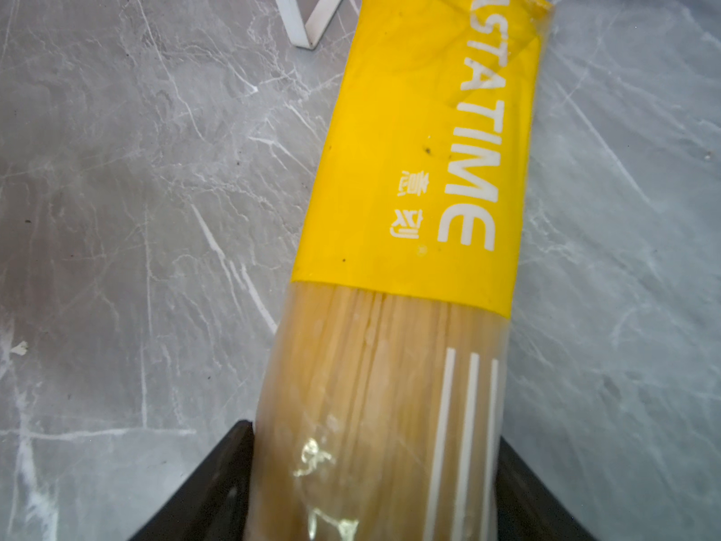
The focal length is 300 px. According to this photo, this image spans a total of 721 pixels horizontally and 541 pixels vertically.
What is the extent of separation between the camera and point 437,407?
77mm

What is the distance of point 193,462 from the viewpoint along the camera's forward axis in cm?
11.3

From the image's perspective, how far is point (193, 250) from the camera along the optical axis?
139 mm

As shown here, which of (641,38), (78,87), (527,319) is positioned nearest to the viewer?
(527,319)

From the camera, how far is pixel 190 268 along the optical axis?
0.448ft

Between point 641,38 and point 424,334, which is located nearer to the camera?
point 424,334

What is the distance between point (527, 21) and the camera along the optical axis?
0.13 metres

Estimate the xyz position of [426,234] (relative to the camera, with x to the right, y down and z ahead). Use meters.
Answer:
(0.020, -0.010, 0.092)

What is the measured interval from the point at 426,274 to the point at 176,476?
11.2cm

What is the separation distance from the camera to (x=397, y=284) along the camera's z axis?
87 millimetres

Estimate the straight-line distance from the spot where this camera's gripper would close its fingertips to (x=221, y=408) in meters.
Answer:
0.06

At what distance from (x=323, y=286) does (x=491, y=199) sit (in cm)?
6.0

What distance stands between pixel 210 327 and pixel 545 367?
0.13 metres

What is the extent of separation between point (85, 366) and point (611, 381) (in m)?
0.20

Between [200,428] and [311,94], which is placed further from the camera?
[311,94]

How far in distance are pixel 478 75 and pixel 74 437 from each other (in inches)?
8.04

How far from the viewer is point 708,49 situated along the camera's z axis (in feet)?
0.43

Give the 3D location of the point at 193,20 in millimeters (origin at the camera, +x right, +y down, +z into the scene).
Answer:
(-103, -144, 187)

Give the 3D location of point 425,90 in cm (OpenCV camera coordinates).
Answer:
(2.5, -6.3, 11.2)

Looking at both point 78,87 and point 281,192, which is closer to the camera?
point 281,192

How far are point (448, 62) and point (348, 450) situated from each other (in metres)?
0.13

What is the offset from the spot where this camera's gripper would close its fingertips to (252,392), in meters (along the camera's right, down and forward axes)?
(-0.044, -0.006, 0.021)

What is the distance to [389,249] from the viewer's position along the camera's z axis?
0.301 feet

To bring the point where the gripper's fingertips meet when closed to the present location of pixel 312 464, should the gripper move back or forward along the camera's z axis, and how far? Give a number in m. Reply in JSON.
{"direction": "back", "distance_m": 0.022}

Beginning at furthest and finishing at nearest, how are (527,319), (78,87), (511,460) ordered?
(78,87) > (527,319) > (511,460)

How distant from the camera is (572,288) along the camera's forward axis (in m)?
0.11

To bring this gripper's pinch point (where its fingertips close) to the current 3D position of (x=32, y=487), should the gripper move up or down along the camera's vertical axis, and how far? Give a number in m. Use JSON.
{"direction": "down", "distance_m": 0.028}
